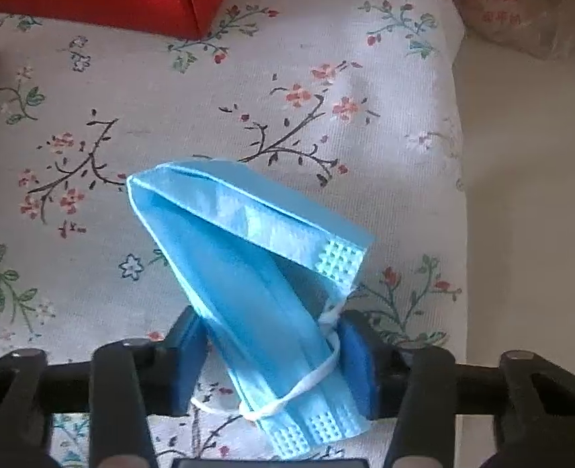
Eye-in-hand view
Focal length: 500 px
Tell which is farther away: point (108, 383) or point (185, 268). point (185, 268)
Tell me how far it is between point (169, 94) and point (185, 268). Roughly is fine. ~4 in
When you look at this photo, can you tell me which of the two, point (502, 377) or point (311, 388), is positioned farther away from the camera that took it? point (311, 388)
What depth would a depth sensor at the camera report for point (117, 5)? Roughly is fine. ~8 in
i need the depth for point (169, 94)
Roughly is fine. ~8 in
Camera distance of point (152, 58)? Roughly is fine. ~8 in
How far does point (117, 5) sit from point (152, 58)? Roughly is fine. ~1 in
